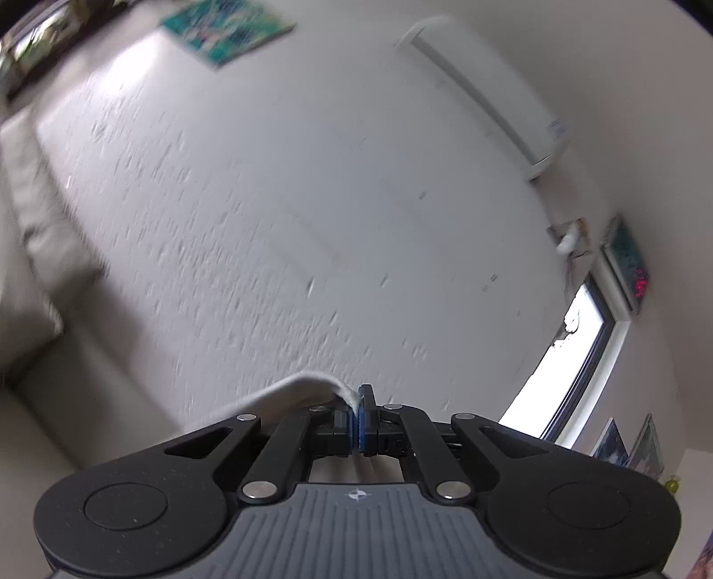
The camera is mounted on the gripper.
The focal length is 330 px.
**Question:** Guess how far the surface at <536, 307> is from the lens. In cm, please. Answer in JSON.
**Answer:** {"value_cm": 121.0}

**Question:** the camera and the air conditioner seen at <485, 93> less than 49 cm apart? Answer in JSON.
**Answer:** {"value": false}

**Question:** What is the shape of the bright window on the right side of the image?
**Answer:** The window is rectangular.

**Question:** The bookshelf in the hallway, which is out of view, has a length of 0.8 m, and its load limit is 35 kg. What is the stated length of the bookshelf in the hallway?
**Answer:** 0.8 m

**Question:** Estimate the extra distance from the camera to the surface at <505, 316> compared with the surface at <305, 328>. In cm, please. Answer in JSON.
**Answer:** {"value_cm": 19.1}

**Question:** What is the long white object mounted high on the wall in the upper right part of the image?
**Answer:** It is a wall-mounted air conditioner.

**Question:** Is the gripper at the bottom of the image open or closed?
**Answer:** The gripper is closed.

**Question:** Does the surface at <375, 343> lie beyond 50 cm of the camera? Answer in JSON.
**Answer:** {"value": true}

